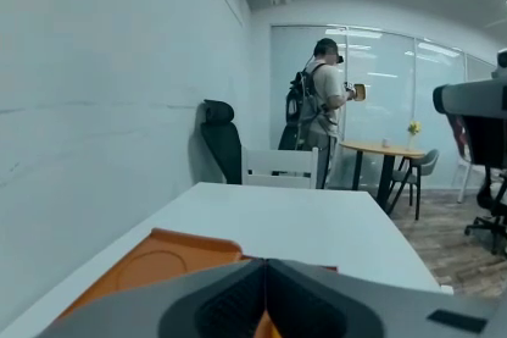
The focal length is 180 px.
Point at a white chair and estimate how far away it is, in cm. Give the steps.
Location: (280, 169)
Edges: (243, 169), (317, 169)
Size in pixels = 317 - 243 = 74 px
True size ≈ 35.2 cm
Depth = focal length × true size / size in pixels = 180 × 35.2 / 74 = 85.6 cm
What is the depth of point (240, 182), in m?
1.229
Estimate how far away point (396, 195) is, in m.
1.689
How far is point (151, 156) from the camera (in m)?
0.729
